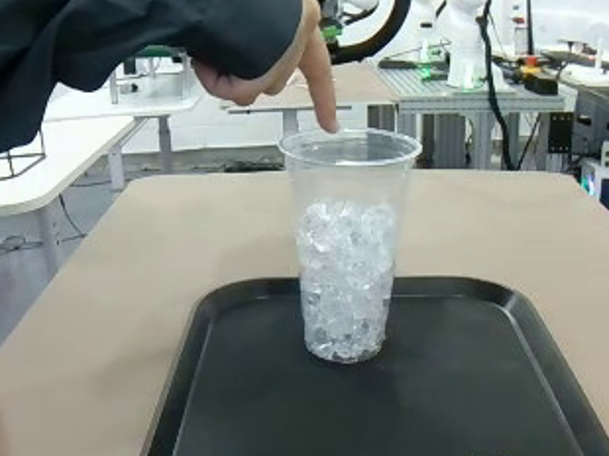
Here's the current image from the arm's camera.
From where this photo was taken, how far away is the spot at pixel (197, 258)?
Around 0.675m.
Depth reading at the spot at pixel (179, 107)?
Around 2.319m.
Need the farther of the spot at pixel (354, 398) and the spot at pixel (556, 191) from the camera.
The spot at pixel (556, 191).
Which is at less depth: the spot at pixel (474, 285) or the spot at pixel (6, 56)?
The spot at pixel (6, 56).
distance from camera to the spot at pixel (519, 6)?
Around 3.076m.
